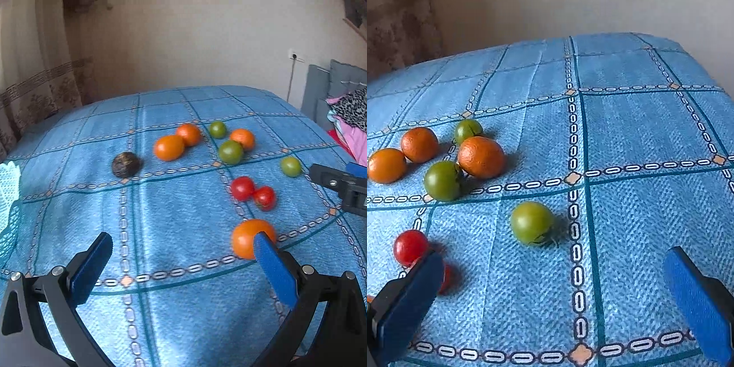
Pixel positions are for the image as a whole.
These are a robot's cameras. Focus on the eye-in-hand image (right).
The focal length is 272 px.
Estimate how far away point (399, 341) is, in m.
0.064
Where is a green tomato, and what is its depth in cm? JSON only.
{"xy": [531, 223], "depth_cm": 16.0}
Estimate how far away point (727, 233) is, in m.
0.149
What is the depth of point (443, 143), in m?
0.276
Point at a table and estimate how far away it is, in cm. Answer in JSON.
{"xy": [643, 147], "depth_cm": 22.1}
